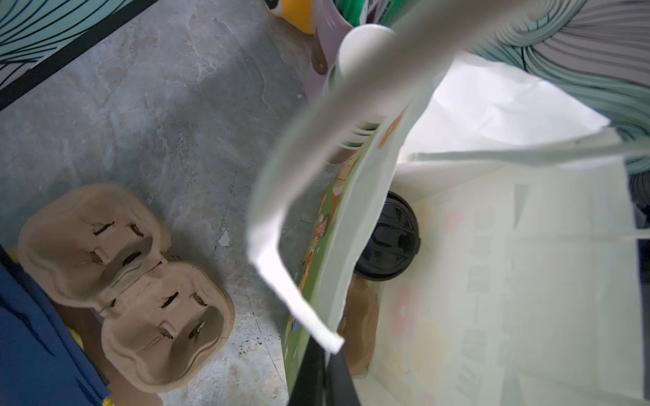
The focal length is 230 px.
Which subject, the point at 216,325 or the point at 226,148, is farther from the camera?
the point at 226,148

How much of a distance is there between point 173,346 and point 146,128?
273 mm

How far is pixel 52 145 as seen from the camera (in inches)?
11.57

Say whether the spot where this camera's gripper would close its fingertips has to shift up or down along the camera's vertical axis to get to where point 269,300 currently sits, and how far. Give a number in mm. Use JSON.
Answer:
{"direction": "down", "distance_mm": 70}

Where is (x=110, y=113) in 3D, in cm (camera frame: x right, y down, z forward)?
(-29.0, -12.4, 31.6)

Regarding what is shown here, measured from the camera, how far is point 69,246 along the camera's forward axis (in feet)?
0.800

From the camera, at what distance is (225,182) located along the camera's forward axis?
0.334 m

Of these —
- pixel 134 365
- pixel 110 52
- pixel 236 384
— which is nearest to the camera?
pixel 134 365

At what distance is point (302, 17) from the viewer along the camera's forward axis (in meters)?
0.364

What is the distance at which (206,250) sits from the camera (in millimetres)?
313

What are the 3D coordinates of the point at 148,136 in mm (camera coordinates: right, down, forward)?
(-243, -96, 322)

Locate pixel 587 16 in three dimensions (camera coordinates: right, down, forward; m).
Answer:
(0.460, -0.311, 0.394)

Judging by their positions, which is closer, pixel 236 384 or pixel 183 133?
pixel 236 384

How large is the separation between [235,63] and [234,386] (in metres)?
0.442

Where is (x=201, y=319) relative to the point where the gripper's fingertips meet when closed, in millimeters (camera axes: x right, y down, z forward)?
(-142, 74, 181)

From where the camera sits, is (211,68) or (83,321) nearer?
(83,321)

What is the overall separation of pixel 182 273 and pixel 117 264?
8.9cm

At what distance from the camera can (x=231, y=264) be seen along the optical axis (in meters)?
0.318

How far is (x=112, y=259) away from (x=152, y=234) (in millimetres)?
69

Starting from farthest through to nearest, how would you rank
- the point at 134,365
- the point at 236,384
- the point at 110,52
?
the point at 110,52
the point at 236,384
the point at 134,365

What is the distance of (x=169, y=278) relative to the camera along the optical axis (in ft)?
0.825

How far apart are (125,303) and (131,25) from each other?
37.5 cm

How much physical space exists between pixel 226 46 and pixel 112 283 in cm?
35.2

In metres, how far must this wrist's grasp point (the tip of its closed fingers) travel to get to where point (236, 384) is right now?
0.282

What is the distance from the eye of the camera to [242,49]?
0.375m

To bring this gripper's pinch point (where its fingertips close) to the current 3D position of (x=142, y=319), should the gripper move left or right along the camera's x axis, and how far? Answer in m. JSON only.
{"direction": "left", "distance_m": 0.199}

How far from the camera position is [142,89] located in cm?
33.0
